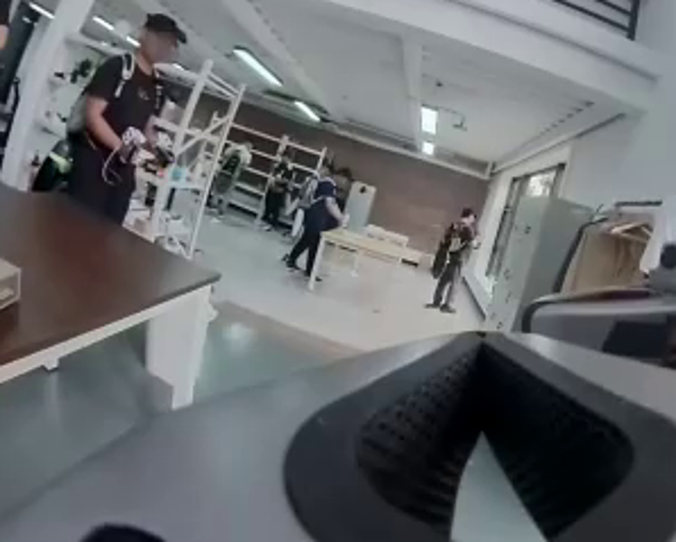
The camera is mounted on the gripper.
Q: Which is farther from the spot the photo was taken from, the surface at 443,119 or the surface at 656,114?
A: the surface at 443,119
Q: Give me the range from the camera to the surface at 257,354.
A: approx. 9.0 ft
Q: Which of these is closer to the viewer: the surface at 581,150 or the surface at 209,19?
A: the surface at 581,150
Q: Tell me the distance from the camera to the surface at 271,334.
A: approx. 10.4 ft
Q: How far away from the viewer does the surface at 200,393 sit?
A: approx. 6.7 ft
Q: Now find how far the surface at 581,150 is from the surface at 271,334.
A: approx. 11.0 ft
